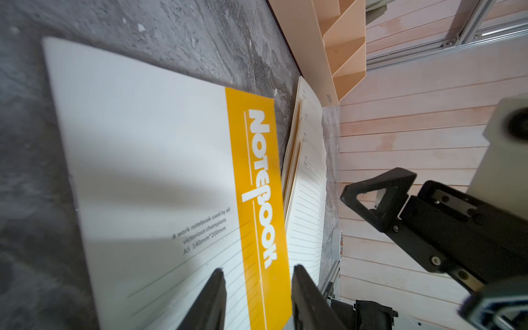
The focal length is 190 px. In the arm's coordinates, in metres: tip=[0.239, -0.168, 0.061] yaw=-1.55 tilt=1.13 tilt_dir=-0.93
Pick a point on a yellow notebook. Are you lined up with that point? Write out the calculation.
Yellow notebook: at (171, 151)
Going straight down, the gripper lands at: (196, 256)
Gap right in the picture: about -0.022 m
Gap up in the picture: about 0.060 m
Picture right, in the arm's axes = (cos(yaw), sin(yaw)) = (cos(-1.55), sin(-1.55)) = (0.021, -1.000)
Picture up, in the arm's axes = (-sin(yaw), cos(yaw)) = (1.000, 0.021)
Move = gap right * picture right + gap up * picture up = -0.022 * (0.021, -1.000) + 0.060 * (1.000, 0.021) = (0.060, 0.023) m
Goal = tip + move = (0.239, -0.168) + (0.060, 0.023) = (0.299, -0.145) m
Length of the move = sqrt(0.060^2 + 0.023^2) = 0.064 m
Lined up (within 0.02 m)? 0.064 >= 0.02, so no
